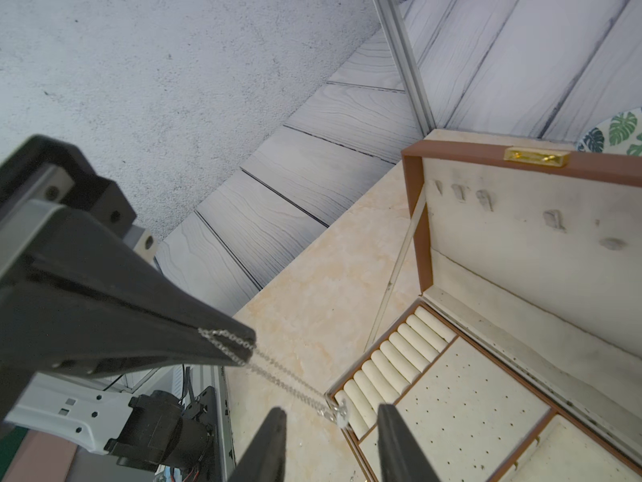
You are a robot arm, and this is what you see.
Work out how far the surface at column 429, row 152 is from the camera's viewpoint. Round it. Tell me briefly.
9 in from the camera.

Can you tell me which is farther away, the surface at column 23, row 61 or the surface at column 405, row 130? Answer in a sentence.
That would be the surface at column 405, row 130.

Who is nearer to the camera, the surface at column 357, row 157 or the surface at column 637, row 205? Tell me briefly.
Looks like the surface at column 637, row 205.

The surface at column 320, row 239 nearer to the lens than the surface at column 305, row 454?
no

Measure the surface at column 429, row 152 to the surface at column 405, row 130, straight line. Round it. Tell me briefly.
About 19 in apart.

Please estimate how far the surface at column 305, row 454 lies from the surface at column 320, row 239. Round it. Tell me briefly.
Straight line: 15 in.

